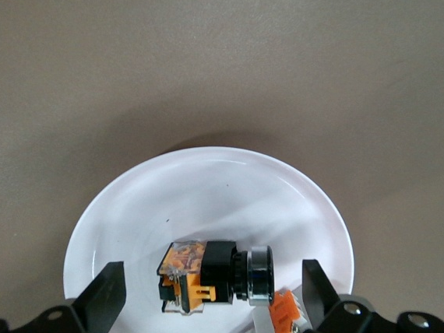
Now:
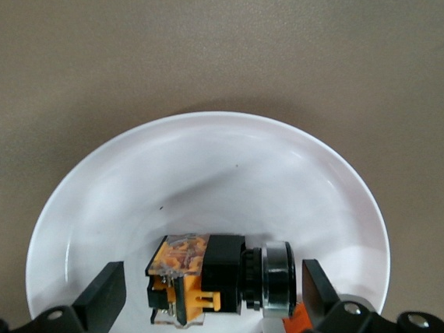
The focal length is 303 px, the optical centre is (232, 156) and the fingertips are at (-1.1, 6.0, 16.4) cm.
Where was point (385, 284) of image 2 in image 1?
[351, 277]
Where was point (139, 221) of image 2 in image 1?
[150, 231]
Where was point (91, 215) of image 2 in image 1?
[111, 228]
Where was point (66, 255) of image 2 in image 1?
[93, 260]
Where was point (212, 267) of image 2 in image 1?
[208, 267]
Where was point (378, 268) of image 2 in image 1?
[345, 264]
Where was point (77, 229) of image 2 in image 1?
[101, 240]
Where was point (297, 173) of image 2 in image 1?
[277, 191]
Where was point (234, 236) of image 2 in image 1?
[226, 241]
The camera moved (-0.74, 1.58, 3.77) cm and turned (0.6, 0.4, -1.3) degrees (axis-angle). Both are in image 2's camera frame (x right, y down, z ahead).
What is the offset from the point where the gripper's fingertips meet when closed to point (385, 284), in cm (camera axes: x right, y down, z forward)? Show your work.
Same point in image 1: (351, 277)
Lens distortion: small
Without the rotation = (351, 277) rotated by (-0.6, -0.4, 1.3) degrees = (346, 283)
Disparity in x = 346 - 385 = -39 px
Pixels from centre = 346 - 232 = 114 px
Depth = (focal length * move right - pixels from centre * move ahead) / disparity = (303 * (-0.74) - 114 * 3.77) / (-39) = (-224.22 - 429.78) / (-39) = -654 / (-39) = 16.8 cm
Right of the camera: about 8.6 cm
Down from the camera: about 7.2 cm
Offset = (right, down, depth) - fingertips = (8.6, 7.2, 16.8) - (-1.1, 6.0, 16.4) = (9.7, 1.2, 0.4) cm
Would closing now pinch that exact spot? no
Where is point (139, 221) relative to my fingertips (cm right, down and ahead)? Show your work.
Same point in image 1: (150, 231)
Lens distortion: small
Without the rotation = (150, 231) rotated by (-0.6, -0.4, 1.3) degrees = (146, 233)
Disparity in y = 233 - 221 = 12 px
Pixels from centre = 233 - 156 = 77 px
Depth = (focal length * move down - pixels from centre * move ahead) / disparity = (303 * 1.58 - 77 * 3.77) / 12 = (478.74 - 290.29) / 12 = 188.45 / 12 = 15.7 cm
Right of the camera = (x - centre x) * depth / focal length = (139 - 232) * 15.7 / 303 = -4.8 cm
Down from the camera = (y - centre y) * depth / focal length = (221 - 156) * 15.7 / 303 = 3.4 cm
Offset = (right, down, depth) - fingertips = (-4.8, 3.4, 15.7) - (-1.1, 6.0, 16.4) = (-3.7, -2.6, -0.7) cm
Would closing now pinch that exact spot? no
